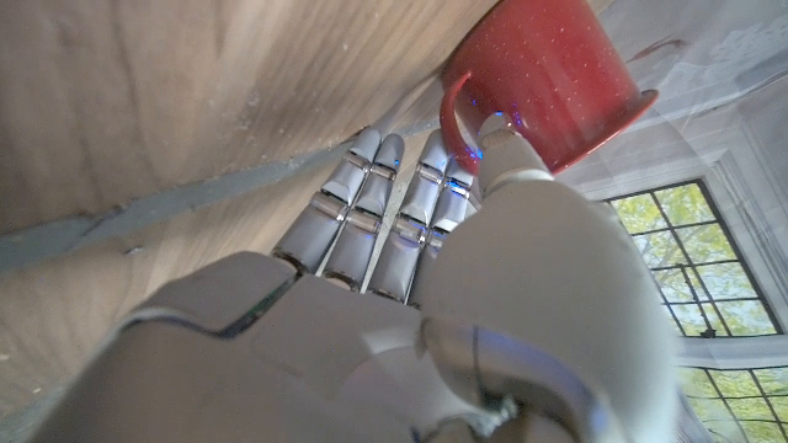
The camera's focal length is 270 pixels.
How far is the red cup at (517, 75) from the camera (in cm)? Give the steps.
Actual size ≈ 7.3 cm
Endpoints: (479, 23), (579, 160)
Size in the image = √((579 - 479)² + (160 - 23)²) = 170 px
Depth = focal length · actual size / size in the image = 270 · 7.3 / 170 = 11.6 cm
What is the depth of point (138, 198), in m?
0.08
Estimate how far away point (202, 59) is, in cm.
5.6
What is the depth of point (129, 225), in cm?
8.8
